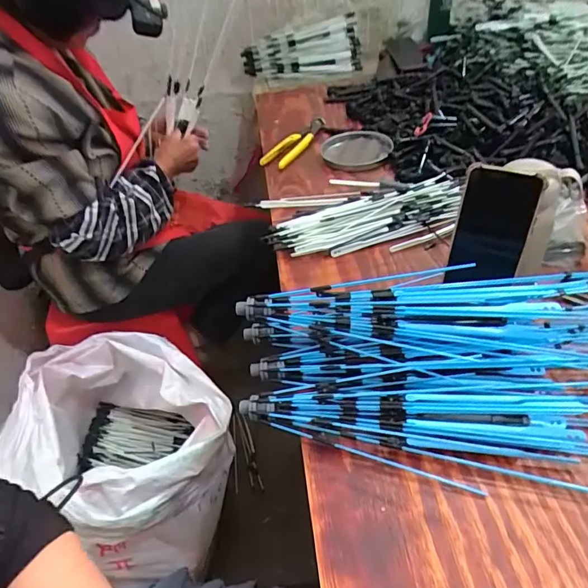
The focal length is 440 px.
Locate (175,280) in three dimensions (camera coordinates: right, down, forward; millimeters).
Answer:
(-251, -29, 944)

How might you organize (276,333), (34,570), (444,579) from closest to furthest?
(34,570) → (444,579) → (276,333)

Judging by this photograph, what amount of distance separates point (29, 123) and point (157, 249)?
13.47 inches

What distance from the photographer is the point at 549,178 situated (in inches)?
18.16

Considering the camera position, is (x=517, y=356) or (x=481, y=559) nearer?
(x=481, y=559)

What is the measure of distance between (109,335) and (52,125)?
0.417 metres

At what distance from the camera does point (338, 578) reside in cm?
34.4

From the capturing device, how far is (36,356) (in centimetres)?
84.3

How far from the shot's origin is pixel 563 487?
14.75 inches

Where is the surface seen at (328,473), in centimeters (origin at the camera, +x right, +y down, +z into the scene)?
(3.2, 16.4, 40.6)

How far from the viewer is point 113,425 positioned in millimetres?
974

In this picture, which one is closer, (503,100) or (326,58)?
(503,100)

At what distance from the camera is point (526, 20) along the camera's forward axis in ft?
3.317

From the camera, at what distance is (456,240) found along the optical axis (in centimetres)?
51.2

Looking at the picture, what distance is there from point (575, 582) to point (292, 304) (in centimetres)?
31.0

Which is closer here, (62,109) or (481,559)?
(481,559)

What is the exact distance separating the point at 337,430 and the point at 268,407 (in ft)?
0.225

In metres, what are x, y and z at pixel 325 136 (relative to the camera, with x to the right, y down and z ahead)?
(0.064, -0.319, 0.902)

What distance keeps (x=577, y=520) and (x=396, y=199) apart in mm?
435

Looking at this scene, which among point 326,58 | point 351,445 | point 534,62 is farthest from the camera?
point 326,58

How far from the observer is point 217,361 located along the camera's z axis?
1.175 meters

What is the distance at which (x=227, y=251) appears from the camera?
924 millimetres

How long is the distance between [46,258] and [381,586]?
74.4 cm
